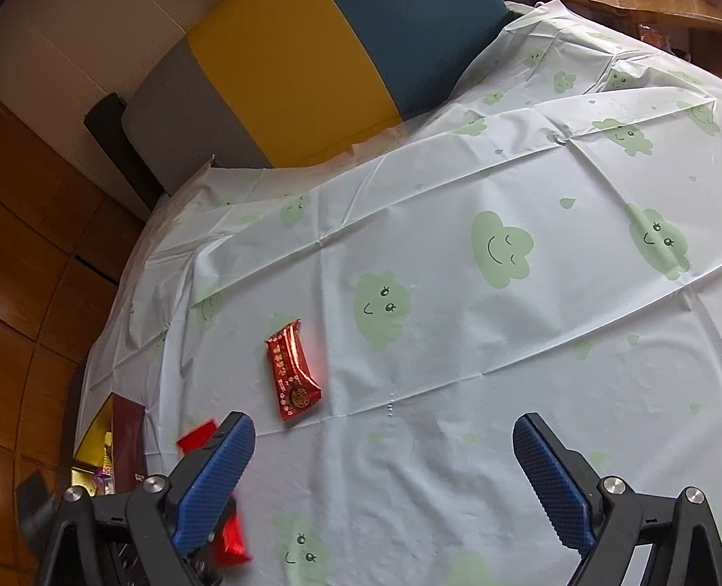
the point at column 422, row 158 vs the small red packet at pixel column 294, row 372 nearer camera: The small red packet at pixel column 294, row 372
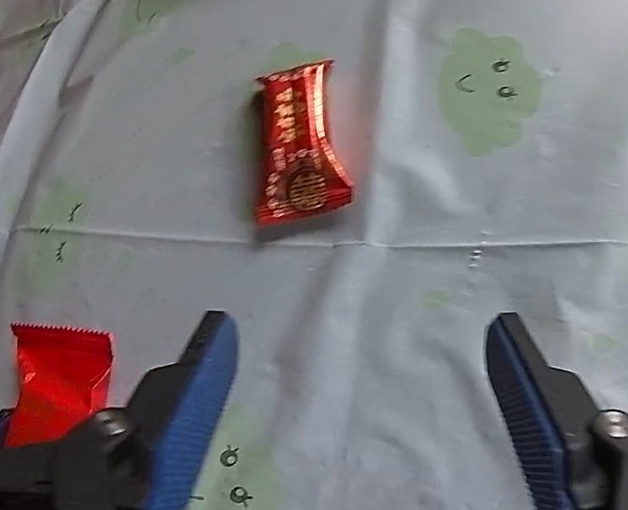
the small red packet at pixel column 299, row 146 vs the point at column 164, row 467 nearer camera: The point at column 164, row 467
